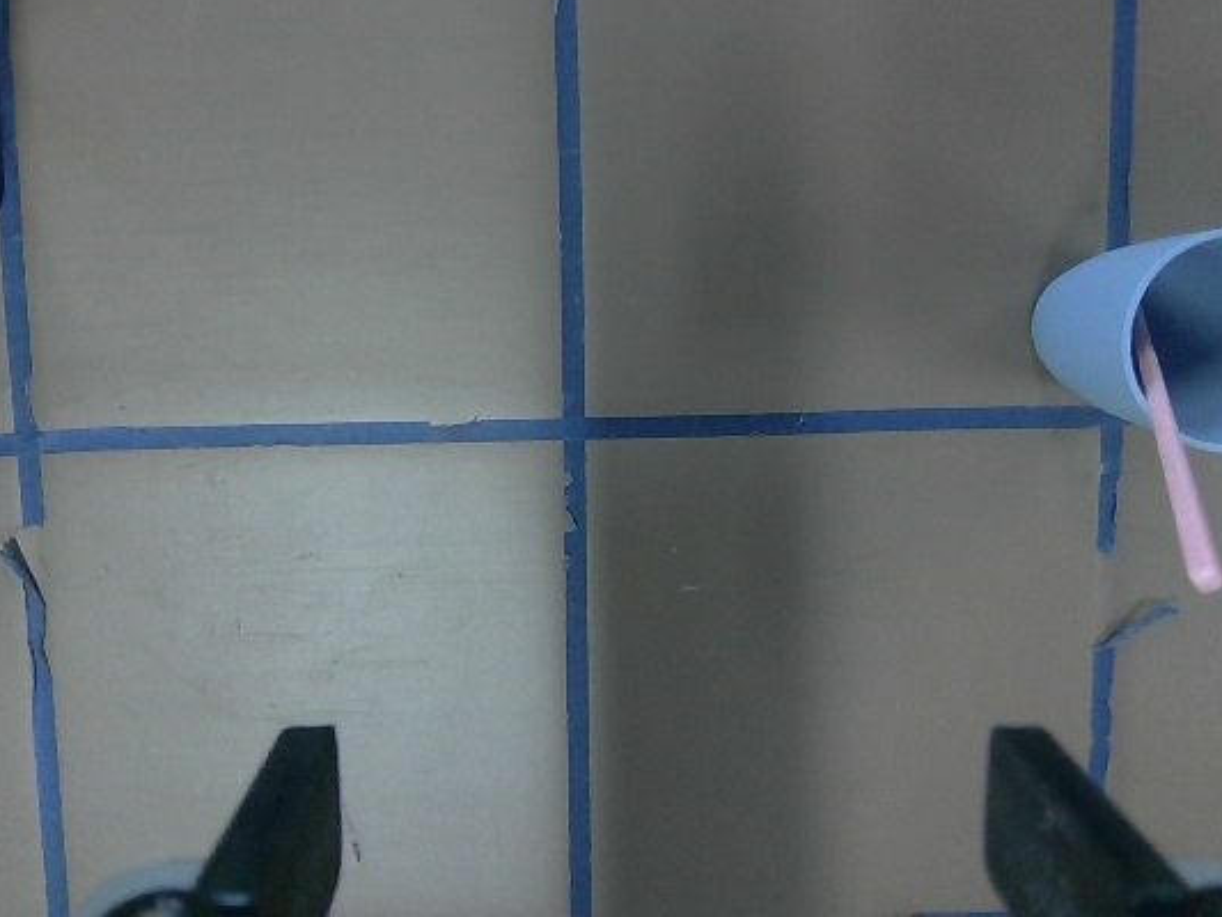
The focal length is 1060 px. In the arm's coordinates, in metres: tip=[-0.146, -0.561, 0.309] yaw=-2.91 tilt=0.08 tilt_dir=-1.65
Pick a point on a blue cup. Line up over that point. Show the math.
Blue cup: at (1216, 292)
Spot straight below the gripper: (589, 473)
Gap right in the picture ≈ 0.255 m
Gap up in the picture ≈ 0.074 m
Picture right, in the arm's axes = (cos(yaw), sin(yaw)) = (cos(-2.91), sin(-2.91)) = (-0.973, -0.230)
Picture up, in the arm's axes = (-sin(yaw), cos(yaw)) = (0.230, -0.973)
Move = gap right × picture right + gap up × picture up = 0.255 × (-0.973, -0.230) + 0.074 × (0.230, -0.973) = (-0.231, -0.131) m
Target = tip + move = (-0.146, -0.561) + (-0.231, -0.131) = (-0.377, -0.692) m
Length of the move = √((-0.231)² + (-0.131)²) = 0.266 m
Lined up before the move (within 0.02 m)? 0.266 ≥ 0.02, so no
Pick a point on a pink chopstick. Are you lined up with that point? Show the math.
Pink chopstick: at (1200, 555)
Spot straight below the gripper: (589, 473)
Gap right in the picture ≈ 0.204 m
Gap up in the picture ≈ -0.018 m
Picture right, in the arm's axes = (cos(yaw), sin(yaw)) = (cos(-2.91), sin(-2.91)) = (-0.973, -0.230)
Picture up, in the arm's axes = (-sin(yaw), cos(yaw)) = (0.230, -0.973)
Move = gap right × picture right + gap up × picture up = 0.204 × (-0.973, -0.230) + (-0.018) × (0.230, -0.973) = (-0.203, -0.029) m
Target = tip + move = (-0.146, -0.561) + (-0.203, -0.029) = (-0.349, -0.590) m
Length of the move = √((-0.203)² + (-0.029)²) = 0.205 m
Lined up (within 0.02 m)? 0.205 ≥ 0.02, so no
